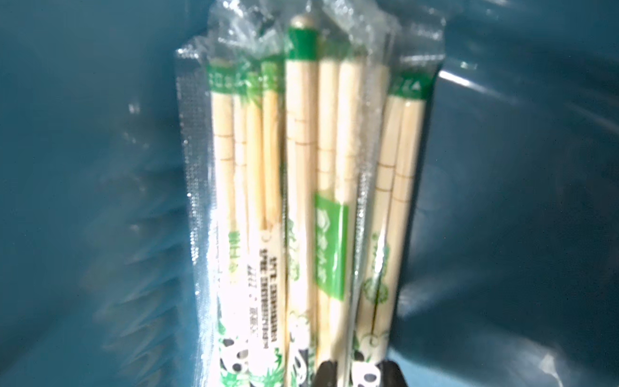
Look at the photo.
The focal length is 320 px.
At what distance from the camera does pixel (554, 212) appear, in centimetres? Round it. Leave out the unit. 6
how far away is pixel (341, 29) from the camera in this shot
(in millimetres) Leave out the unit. 71
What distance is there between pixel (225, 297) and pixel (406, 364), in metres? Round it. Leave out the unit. 0.06
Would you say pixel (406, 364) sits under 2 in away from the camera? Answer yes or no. no
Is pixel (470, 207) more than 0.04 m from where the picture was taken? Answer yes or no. yes
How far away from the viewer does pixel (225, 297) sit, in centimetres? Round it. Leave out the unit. 10
